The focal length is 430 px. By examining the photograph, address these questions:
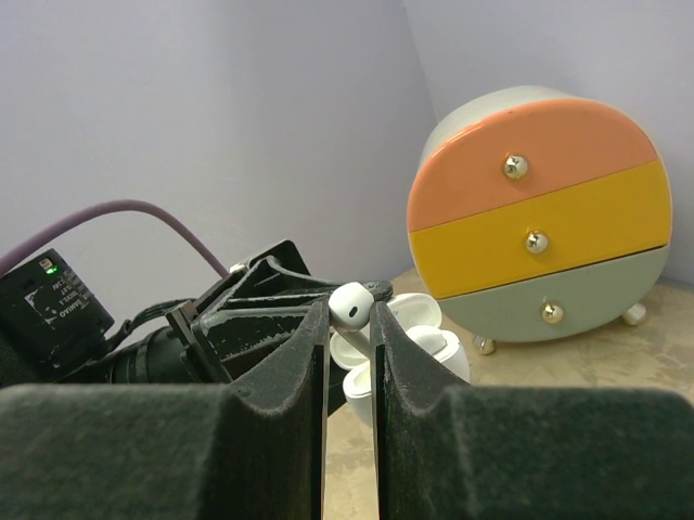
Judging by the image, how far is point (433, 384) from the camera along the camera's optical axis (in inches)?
3.09

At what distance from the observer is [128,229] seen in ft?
1.960

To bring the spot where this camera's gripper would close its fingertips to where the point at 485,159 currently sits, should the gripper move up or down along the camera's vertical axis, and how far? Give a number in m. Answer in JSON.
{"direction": "up", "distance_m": 0.109}

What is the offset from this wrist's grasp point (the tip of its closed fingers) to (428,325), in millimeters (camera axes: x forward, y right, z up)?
(22, 31, -8)

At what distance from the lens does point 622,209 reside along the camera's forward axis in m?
0.367

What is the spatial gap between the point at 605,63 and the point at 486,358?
34.1 centimetres

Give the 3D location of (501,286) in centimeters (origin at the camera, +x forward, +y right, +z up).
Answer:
(41.9, 14.5, -2.0)

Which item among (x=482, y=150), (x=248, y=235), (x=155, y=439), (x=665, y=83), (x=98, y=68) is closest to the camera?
(x=155, y=439)

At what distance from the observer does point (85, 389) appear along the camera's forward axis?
35 millimetres

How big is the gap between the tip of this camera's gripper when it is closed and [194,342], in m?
0.083

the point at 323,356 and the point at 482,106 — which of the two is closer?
the point at 323,356

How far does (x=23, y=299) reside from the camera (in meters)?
0.199

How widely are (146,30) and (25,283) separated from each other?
49.1 centimetres

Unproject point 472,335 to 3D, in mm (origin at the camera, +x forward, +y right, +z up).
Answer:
(523, 145, -85)

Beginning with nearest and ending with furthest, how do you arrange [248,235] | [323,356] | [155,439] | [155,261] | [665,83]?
[155,439], [323,356], [665,83], [155,261], [248,235]

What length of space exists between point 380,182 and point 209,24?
34.5 centimetres

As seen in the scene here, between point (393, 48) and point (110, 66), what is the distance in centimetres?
41.8

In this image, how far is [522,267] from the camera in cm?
40.5

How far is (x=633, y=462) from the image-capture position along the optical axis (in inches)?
1.22

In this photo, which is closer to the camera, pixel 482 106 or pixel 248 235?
pixel 482 106

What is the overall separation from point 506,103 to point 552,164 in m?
0.070

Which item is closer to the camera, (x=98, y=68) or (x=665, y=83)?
(x=665, y=83)

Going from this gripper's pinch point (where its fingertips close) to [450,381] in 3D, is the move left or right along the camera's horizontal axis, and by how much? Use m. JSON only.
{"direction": "right", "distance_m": 0.020}

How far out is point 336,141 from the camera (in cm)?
68.8

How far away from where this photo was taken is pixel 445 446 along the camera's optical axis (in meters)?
0.042

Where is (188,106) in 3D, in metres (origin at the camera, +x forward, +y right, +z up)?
(0.593, -0.233, 0.223)

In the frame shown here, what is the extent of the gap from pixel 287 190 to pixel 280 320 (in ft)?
1.713
